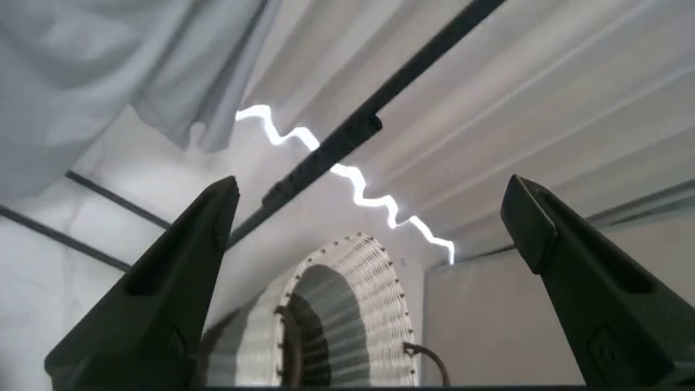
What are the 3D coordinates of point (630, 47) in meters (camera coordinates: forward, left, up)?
(0.837, -0.691, 0.359)

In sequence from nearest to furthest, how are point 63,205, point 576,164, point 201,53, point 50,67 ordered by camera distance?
point 50,67 → point 201,53 → point 63,205 → point 576,164

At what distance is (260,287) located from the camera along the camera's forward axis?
1.02 metres

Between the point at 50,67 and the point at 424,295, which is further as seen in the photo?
the point at 424,295

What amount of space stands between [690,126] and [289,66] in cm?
114.6

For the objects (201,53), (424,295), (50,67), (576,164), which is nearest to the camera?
(50,67)

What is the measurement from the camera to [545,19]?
848 millimetres

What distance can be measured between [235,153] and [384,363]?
775mm

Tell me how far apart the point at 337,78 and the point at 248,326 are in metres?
0.75

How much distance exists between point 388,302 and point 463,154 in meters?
0.65

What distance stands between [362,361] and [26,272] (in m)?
0.75

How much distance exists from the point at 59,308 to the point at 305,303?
540 mm

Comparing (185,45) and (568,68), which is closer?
(185,45)

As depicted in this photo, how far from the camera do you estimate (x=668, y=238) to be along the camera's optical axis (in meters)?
0.95

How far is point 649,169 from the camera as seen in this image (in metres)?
1.09

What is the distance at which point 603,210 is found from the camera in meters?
1.26

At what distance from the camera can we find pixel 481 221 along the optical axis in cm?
147.3

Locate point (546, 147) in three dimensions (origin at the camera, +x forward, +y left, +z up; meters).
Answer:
(1.091, -0.632, 0.151)

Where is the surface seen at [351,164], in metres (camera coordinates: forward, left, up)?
(1.386, -0.024, 0.122)

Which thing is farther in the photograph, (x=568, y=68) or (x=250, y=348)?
(x=568, y=68)

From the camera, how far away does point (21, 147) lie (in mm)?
524

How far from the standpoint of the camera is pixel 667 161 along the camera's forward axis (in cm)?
104.6

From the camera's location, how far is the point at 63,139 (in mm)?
544
